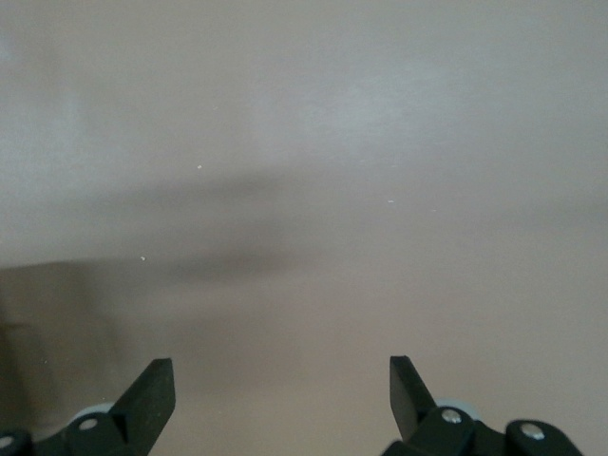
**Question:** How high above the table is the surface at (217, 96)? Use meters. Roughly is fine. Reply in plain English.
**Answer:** It's 0.00 metres up.

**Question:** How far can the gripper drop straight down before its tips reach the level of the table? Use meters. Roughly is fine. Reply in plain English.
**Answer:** The tips are 0.34 metres up.

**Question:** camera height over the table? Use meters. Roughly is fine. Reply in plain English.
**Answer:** The camera is at 0.49 metres.

